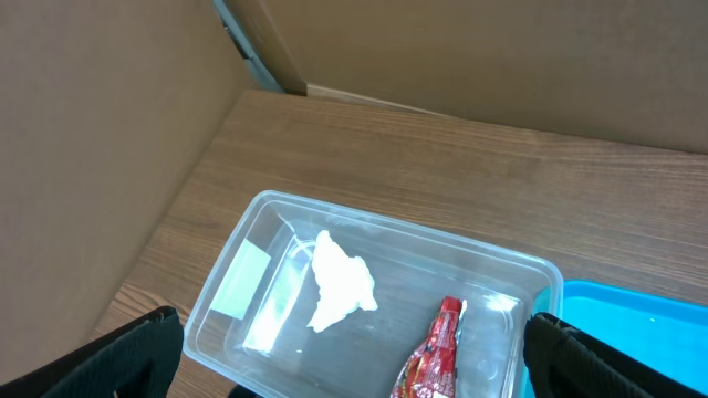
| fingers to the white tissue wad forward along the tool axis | 246 mm |
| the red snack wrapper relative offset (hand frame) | right 69 mm; down 233 mm; forward 164 mm |
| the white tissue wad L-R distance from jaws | left 12 mm |
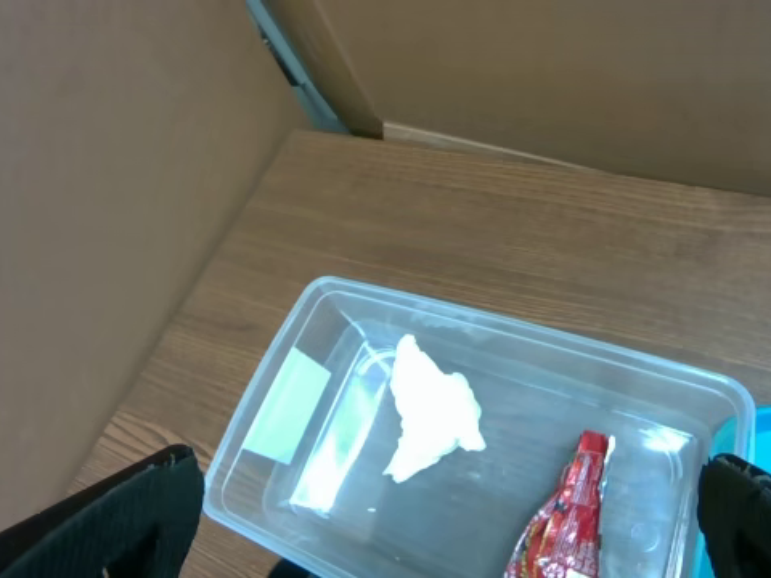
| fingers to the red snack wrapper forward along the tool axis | 162 mm |
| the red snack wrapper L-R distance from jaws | right 69 mm |
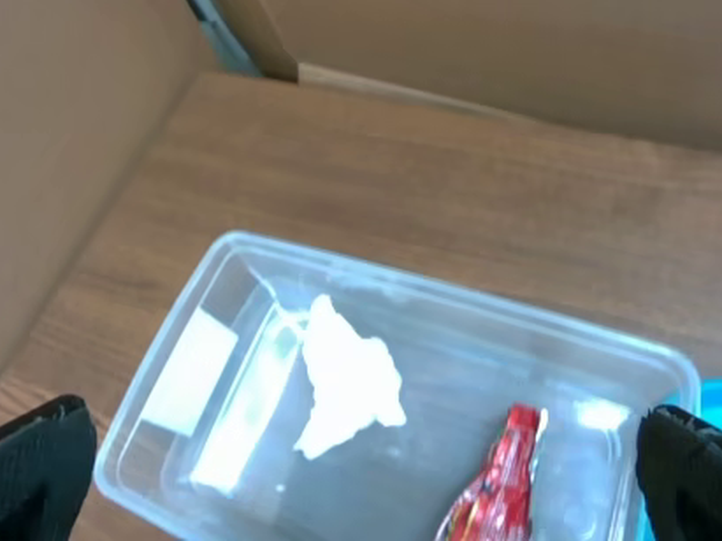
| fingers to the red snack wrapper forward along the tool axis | 166 mm |
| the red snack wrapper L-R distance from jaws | right 76 mm |
